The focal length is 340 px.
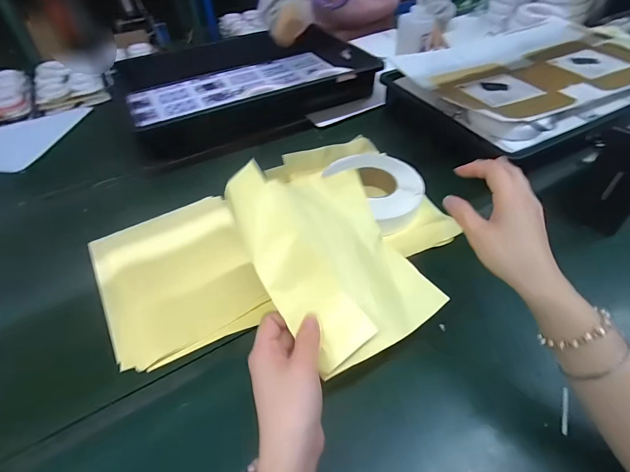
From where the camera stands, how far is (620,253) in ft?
2.275

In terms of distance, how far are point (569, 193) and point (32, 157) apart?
3.325ft

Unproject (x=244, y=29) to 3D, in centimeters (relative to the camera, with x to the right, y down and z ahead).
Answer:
(-49.6, -146.0, 243.1)

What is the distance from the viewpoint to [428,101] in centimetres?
64.9

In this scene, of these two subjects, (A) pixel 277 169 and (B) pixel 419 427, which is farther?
(A) pixel 277 169

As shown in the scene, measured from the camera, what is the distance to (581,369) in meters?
0.292

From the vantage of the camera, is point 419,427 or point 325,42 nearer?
point 419,427

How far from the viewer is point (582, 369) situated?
0.957 feet

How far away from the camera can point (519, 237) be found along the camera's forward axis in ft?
0.981

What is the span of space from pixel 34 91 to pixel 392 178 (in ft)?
7.203

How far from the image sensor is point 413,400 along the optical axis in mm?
519

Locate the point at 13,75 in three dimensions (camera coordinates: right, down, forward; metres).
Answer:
(-1.698, -0.903, 1.932)

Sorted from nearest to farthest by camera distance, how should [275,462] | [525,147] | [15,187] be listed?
[275,462]
[525,147]
[15,187]

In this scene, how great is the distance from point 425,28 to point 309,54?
335 millimetres

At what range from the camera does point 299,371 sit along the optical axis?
0.846 ft

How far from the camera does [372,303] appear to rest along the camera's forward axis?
0.321m

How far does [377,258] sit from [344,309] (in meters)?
0.086

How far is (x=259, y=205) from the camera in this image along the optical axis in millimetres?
290

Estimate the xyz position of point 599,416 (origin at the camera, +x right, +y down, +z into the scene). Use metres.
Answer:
(0.241, 0.153, 0.291)

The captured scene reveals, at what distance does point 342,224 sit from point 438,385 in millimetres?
319

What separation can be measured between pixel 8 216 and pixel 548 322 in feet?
3.003

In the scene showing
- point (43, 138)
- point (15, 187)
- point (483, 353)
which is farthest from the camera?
point (43, 138)

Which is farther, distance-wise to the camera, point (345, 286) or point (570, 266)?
point (570, 266)
